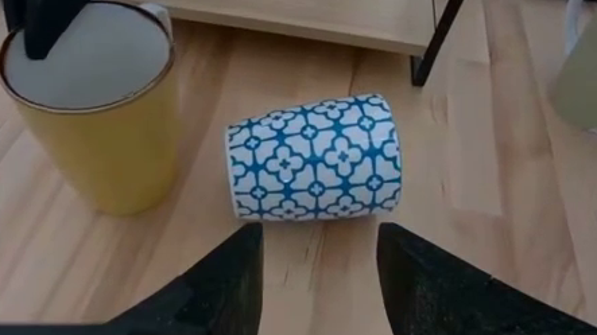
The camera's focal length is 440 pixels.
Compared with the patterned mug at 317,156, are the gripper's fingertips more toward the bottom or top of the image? Bottom
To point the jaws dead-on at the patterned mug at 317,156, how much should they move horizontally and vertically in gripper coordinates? 0.7 cm right, 2.7 cm down
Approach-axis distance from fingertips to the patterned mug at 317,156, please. 15.6 cm
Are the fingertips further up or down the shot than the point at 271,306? Up
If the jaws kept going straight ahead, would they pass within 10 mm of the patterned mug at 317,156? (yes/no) No
